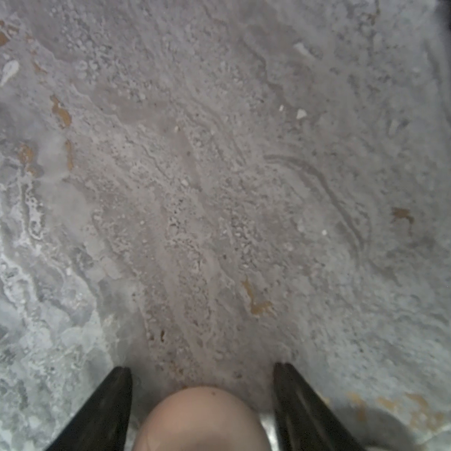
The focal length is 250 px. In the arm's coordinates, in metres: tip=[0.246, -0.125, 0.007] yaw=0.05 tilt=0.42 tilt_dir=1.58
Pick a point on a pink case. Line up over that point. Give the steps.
Pink case: pixel (202, 421)
Where the gripper would land: (202, 373)
Offset right in the image ≈ 0.000 m
Offset up in the image ≈ -0.004 m
Image right, in the arm's axes = (cos(yaw), sin(yaw)) = (cos(0.05), sin(0.05)) = (0.999, 0.050)
Image up, in the arm's axes = (-sin(yaw), cos(yaw)) = (-0.050, 0.999)
Move = offset right × image right + offset up × image up = 0.000 × (0.999, 0.050) + (-0.004) × (-0.050, 0.999) = (0.000, -0.004) m
Target = tip + move = (0.246, -0.125) + (0.000, -0.004) = (0.246, -0.129) m
Distance to move = √(0.000² + (-0.004)²) = 0.004 m
Lined up to begin with (within 0.02 m)? 0.004 < 0.02, so yes
